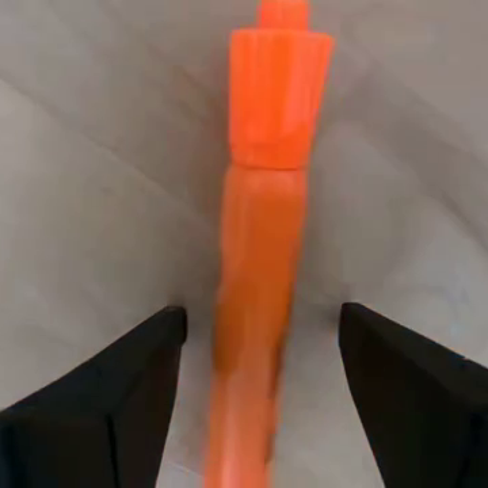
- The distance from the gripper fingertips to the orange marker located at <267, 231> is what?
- approx. 3.5 centimeters
